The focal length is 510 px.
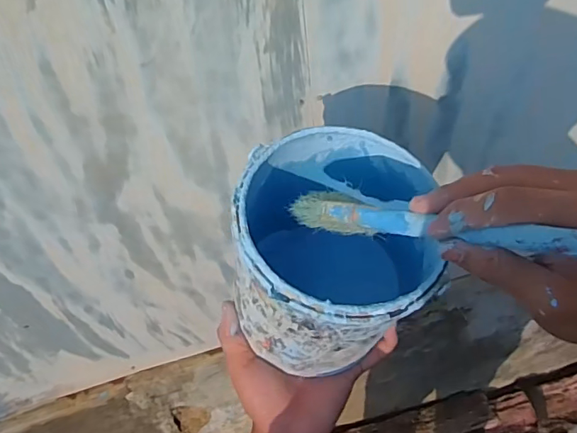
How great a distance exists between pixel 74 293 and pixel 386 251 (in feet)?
1.46

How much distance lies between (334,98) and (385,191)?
0.19 m

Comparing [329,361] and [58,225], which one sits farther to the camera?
[58,225]

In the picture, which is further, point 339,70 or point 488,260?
point 339,70

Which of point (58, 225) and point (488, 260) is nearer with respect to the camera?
point (488, 260)

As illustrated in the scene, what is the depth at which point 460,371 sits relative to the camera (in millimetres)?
1325

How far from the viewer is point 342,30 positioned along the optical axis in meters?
0.51

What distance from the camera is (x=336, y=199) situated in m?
0.34

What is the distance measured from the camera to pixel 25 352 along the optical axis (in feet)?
2.53

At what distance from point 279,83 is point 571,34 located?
0.35 m

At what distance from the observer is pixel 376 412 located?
1.32m

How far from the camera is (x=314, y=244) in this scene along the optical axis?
47.5 cm

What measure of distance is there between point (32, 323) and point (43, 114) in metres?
0.36

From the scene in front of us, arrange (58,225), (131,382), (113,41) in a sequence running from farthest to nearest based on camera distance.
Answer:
1. (131,382)
2. (58,225)
3. (113,41)

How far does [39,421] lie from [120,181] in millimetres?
549

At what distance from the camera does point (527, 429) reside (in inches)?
55.77

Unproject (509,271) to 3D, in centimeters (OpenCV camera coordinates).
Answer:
(11.8, 3.0, 26.0)

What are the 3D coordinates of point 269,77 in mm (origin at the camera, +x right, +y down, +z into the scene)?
(-16, -139, 524)

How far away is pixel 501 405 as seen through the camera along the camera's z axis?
1446 millimetres

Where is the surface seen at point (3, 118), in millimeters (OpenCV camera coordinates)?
(-254, -87, 489)

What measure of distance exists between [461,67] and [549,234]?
39.2cm

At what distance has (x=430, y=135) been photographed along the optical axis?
2.110 feet

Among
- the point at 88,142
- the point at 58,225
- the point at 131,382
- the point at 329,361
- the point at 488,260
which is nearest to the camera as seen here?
the point at 488,260
